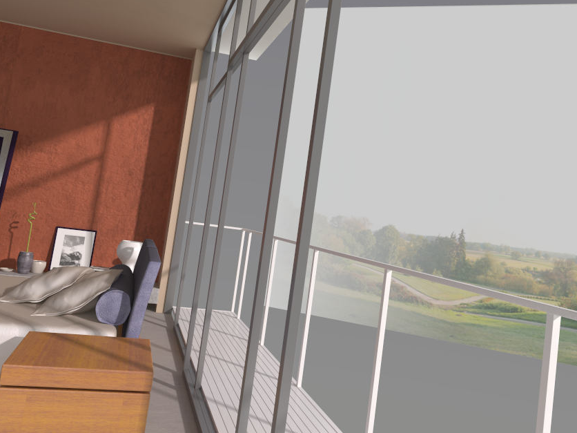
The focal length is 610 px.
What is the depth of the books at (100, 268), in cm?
713.3
